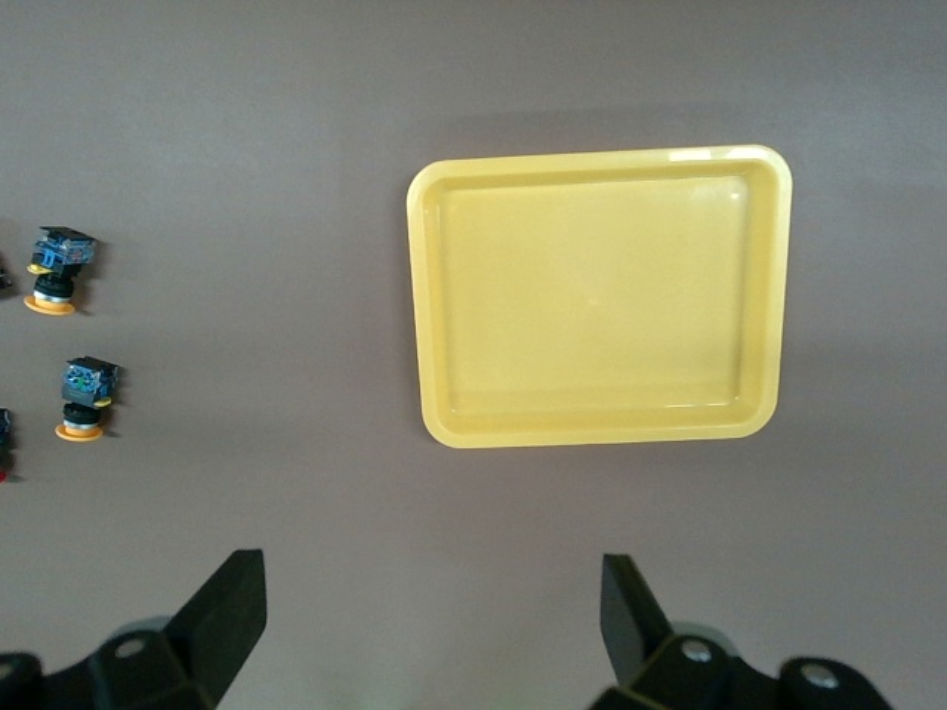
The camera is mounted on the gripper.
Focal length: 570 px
Q: Guess how far the tray is from the lens.
A: 0.539 meters.
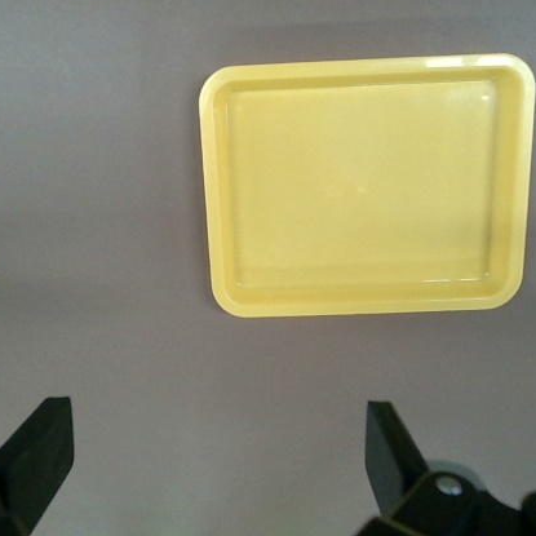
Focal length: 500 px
Q: Guess how far the tray is from the lens.
A: 0.538 meters.
